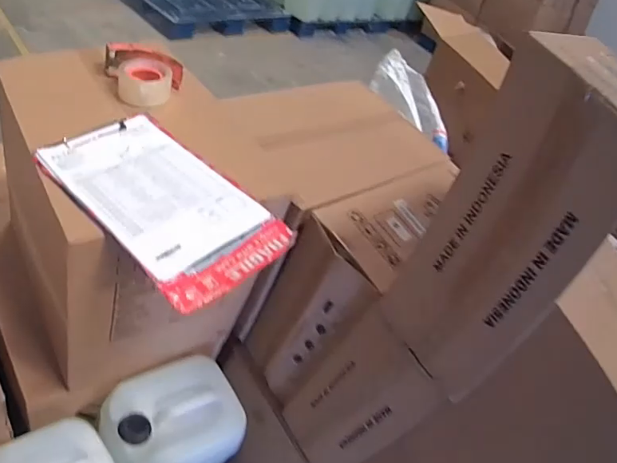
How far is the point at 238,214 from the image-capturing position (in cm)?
69.9

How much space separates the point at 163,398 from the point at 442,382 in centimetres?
58.0

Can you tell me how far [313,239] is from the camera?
917 millimetres

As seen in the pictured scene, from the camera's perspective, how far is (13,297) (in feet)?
3.159

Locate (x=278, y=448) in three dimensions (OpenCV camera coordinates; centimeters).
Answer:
(-4.9, 63.1, 136.0)

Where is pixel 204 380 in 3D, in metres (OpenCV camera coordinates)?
(-0.214, 0.328, 1.034)

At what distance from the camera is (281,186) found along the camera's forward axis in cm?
86.7

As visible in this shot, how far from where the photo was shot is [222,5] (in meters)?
4.010

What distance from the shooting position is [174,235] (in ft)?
2.067

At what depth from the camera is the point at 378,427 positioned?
2.936 feet

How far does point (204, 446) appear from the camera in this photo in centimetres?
96.3

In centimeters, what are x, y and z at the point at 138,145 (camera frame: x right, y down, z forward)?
(-26.9, -14.0, 74.7)

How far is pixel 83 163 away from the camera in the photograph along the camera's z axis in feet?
2.194
